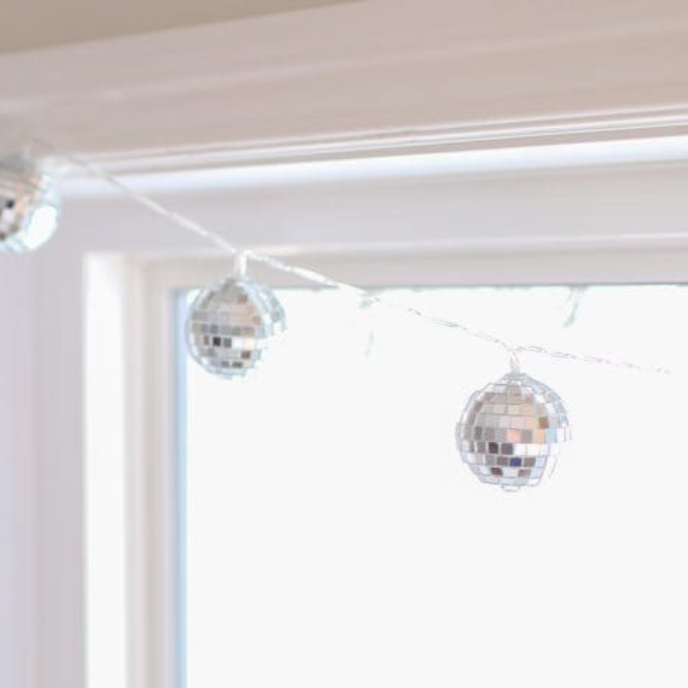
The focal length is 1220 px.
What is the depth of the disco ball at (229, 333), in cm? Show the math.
Edge pixels: (234, 276), (234, 377)
Actual size ≈ 5.8 cm
Size in pixels = 377 - 276 = 101 px
Distance = focal length × actual size / size in pixels = 1220 × 5.8 / 101 = 70.1 cm
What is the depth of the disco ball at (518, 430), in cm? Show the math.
Edge pixels: (511, 371), (511, 490)
Actual size ≈ 6.1 cm
Size in pixels = 490 - 371 = 119 px
Distance = focal length × actual size / size in pixels = 1220 × 6.1 / 119 = 62.5 cm
